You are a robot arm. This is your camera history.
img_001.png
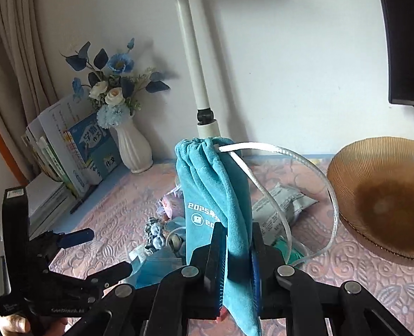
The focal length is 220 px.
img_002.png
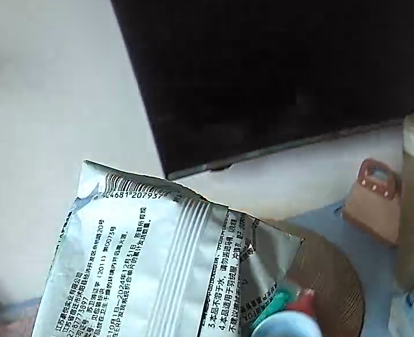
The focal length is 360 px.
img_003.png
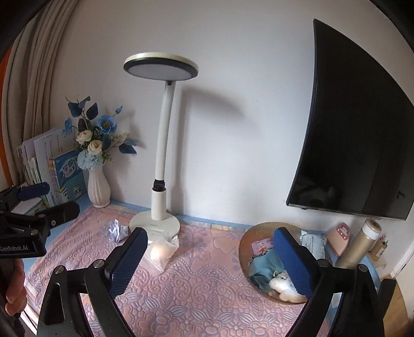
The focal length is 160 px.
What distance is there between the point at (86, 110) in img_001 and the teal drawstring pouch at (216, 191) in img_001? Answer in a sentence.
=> That's roughly 0.693 metres.
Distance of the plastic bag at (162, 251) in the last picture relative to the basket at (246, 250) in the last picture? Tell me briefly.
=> Somewhere around 0.210 metres.
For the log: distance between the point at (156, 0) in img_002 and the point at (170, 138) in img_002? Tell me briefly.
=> Somewhere around 0.145 metres.
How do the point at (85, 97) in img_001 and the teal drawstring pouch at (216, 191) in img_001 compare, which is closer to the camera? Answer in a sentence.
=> It's the teal drawstring pouch at (216, 191) in img_001.
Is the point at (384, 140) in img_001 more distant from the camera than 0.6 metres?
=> No
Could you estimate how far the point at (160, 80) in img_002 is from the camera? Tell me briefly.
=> 0.353 metres or so.
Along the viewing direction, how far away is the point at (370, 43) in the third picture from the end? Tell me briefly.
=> 0.275 metres.
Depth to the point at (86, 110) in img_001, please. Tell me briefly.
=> About 0.634 metres.
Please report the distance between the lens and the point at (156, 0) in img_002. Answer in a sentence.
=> That's 0.328 metres.
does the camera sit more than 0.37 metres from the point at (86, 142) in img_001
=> Yes
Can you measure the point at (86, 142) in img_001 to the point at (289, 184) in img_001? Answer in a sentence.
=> I get 0.593 metres.
